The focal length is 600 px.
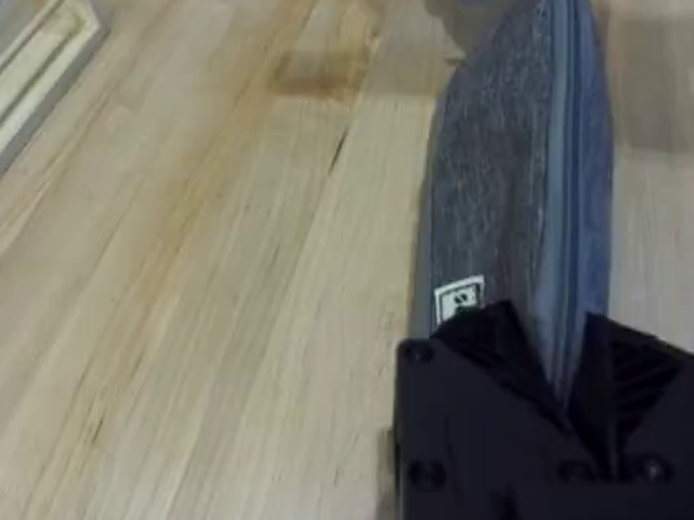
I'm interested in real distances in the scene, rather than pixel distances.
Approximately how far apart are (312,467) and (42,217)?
185 millimetres

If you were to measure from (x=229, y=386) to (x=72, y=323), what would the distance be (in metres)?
0.079

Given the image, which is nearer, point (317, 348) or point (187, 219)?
point (317, 348)

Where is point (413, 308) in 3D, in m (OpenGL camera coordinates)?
(0.029, -0.021, -0.260)

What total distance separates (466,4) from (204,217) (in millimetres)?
217

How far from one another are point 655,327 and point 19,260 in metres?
0.293

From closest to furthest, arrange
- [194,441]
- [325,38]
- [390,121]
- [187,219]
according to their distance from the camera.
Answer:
[194,441]
[187,219]
[390,121]
[325,38]

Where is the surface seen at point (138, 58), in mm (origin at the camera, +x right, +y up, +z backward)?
(-123, 119, -367)

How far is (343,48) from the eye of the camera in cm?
36.4

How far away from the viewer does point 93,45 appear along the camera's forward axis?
37.0 cm

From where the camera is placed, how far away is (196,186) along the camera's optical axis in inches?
12.32

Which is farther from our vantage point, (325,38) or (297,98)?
(325,38)

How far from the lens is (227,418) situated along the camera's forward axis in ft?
0.811

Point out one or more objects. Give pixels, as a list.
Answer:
- bag (512, 164)

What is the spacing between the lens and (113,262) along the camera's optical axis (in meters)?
0.291

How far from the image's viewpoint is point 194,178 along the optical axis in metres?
0.316

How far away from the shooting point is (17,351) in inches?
10.57

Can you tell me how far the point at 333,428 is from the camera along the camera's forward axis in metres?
0.242
